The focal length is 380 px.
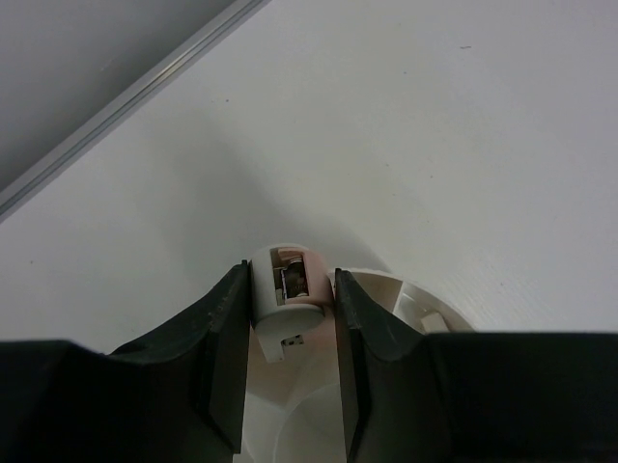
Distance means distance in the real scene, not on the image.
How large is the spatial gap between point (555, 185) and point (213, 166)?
25.0 centimetres

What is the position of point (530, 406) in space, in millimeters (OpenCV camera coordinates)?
(18, 14, 30)

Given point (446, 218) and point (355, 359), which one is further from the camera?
point (446, 218)

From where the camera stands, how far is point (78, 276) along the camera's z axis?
276mm

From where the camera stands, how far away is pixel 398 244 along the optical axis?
27.0cm

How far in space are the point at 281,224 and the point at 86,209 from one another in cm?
14.9

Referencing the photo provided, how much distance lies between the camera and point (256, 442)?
25.7cm

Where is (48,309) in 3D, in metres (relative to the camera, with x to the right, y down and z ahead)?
(-0.193, 0.056, 0.274)

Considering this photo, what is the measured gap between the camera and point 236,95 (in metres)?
0.291

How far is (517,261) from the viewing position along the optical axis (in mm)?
264

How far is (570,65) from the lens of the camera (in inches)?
11.13

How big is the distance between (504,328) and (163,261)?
0.245 meters

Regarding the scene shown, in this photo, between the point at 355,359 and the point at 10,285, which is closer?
the point at 355,359

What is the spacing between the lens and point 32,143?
0.369m

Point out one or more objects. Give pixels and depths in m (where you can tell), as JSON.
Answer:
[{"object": "dish", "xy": [410, 292]}, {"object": "metal rail", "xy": [126, 101], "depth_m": 0.321}]

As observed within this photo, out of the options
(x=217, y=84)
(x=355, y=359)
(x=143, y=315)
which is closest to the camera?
(x=355, y=359)

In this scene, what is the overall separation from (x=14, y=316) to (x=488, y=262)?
13.57 inches

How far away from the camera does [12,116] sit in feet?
1.097
